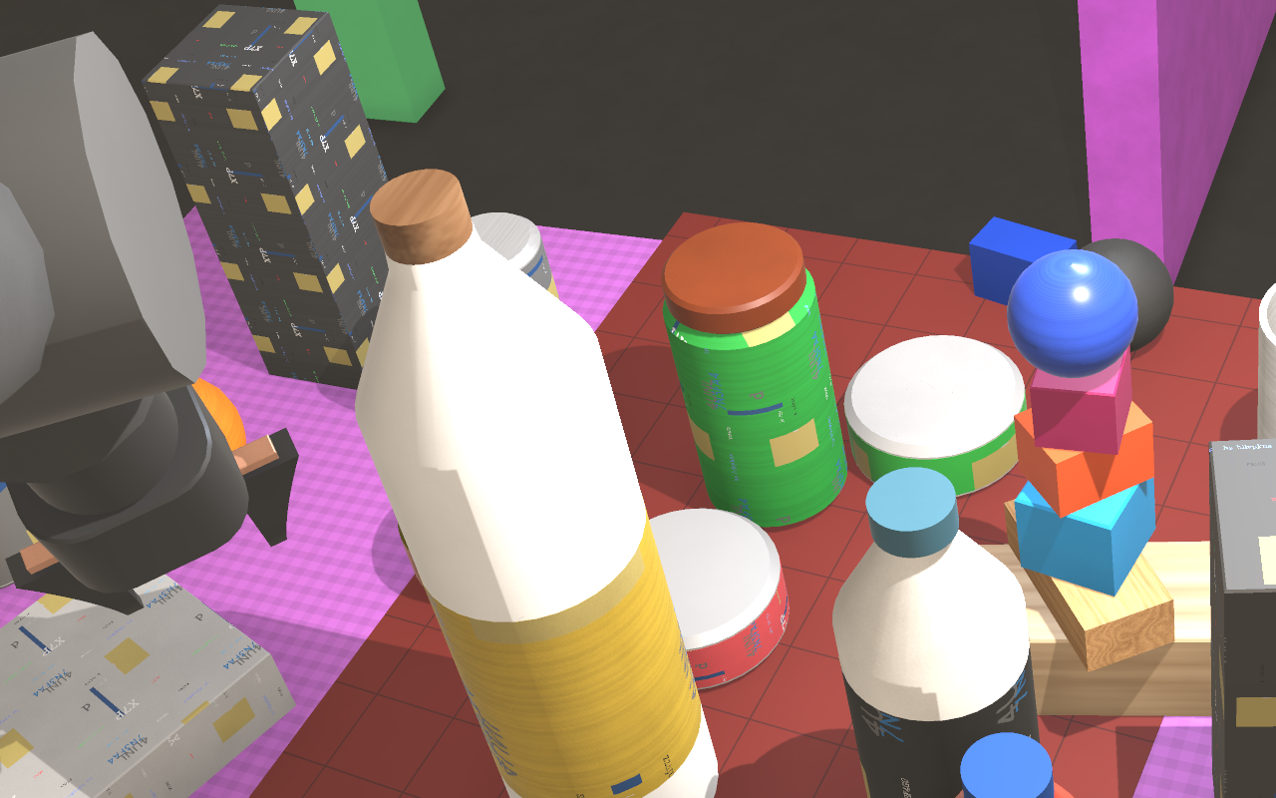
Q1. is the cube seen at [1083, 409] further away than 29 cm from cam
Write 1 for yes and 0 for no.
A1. 1

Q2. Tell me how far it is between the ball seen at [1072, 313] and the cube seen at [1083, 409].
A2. 4.6 cm.

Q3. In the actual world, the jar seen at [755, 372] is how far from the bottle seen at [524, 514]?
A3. 21.4 cm.

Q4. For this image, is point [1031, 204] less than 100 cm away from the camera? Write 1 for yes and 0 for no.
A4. 0

